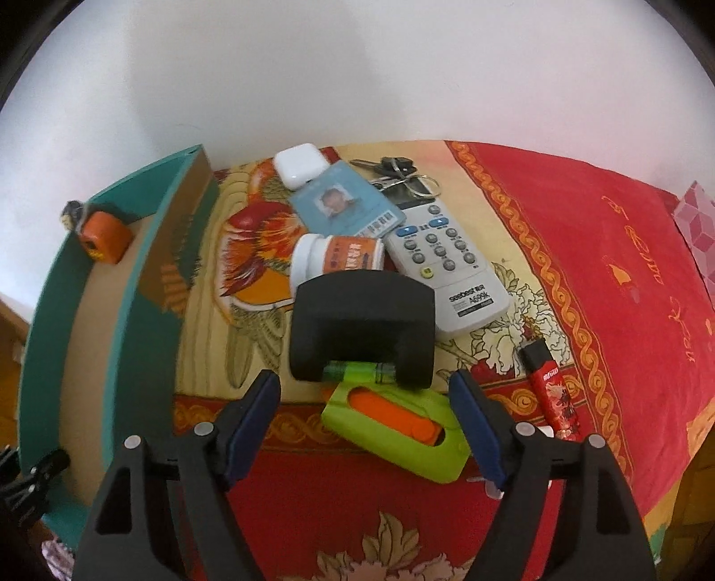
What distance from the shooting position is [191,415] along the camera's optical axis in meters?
0.139

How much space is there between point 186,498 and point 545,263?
0.786ft

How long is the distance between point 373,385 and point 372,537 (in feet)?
0.283

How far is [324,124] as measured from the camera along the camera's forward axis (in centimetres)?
22.9

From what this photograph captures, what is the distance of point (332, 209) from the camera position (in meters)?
0.197

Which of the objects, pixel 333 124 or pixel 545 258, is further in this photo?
pixel 333 124

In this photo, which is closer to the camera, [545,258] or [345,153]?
[545,258]

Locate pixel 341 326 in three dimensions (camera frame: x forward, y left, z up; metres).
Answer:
(0.121, 0.009, -0.011)

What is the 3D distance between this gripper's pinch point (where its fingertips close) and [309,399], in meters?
0.038

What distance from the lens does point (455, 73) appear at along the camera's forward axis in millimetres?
189

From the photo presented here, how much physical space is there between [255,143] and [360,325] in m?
0.232

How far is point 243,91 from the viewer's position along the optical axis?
0.593 ft

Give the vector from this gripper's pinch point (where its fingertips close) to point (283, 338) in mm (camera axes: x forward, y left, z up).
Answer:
(33, 50, 14)

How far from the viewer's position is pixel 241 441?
0.225ft

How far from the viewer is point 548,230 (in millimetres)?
194

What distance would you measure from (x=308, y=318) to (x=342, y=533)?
11.6cm

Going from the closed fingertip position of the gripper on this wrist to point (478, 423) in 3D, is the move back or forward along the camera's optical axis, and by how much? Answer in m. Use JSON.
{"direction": "back", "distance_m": 0.052}

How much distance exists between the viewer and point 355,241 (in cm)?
15.1

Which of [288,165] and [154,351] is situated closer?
[154,351]

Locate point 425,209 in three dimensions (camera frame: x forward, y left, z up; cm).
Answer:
(19.3, -4.7, 6.8)

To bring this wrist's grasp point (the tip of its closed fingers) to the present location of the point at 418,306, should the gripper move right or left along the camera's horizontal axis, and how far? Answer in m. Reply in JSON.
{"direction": "right", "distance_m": 0.023}

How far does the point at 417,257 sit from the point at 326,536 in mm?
175

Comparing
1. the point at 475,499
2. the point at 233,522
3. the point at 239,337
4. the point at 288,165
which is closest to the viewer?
the point at 233,522

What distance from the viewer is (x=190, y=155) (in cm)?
18.0

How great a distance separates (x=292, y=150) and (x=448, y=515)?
0.981ft

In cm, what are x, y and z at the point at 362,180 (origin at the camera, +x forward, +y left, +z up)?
(19.9, 0.0, 9.3)

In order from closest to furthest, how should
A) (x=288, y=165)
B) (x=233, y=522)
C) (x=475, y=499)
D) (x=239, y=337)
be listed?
(x=233, y=522) → (x=475, y=499) → (x=239, y=337) → (x=288, y=165)
